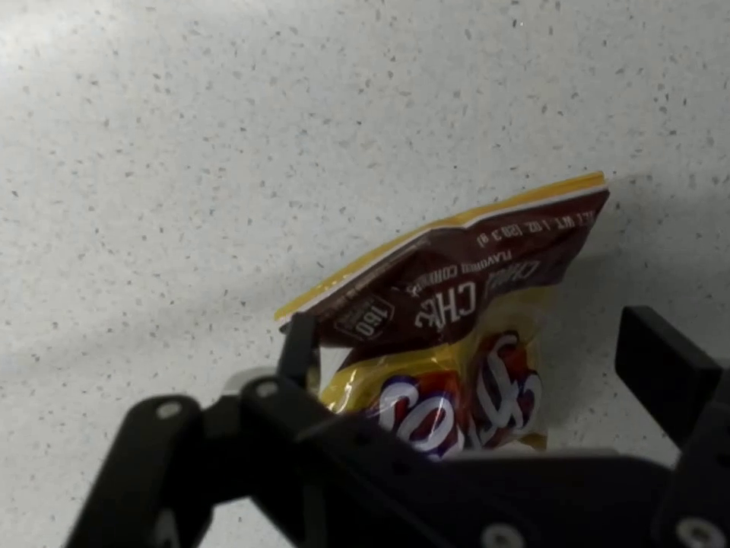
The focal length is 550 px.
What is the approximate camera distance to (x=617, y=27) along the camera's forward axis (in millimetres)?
211

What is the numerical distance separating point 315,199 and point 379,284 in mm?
67

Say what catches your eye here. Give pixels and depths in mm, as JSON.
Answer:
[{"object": "snack", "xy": [450, 297], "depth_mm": 177}]

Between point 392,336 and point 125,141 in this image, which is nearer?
point 392,336

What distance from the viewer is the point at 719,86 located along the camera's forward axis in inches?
8.46

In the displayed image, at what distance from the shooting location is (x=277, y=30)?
0.216 m

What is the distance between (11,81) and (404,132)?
16.1 centimetres

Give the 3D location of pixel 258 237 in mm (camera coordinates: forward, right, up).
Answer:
(240, -46, 16)

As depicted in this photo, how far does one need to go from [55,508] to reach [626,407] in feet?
0.937

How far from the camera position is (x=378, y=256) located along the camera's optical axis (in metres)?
0.189

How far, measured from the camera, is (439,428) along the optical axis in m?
0.204

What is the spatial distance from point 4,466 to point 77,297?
0.340 feet

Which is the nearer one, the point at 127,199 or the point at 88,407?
the point at 127,199

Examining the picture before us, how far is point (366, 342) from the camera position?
0.199 meters

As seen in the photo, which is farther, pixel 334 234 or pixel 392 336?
pixel 334 234

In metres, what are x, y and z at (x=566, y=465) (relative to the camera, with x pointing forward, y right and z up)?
(0.090, 0.032, -0.031)

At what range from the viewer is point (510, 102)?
0.220m

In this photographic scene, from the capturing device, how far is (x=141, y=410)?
10.6 centimetres
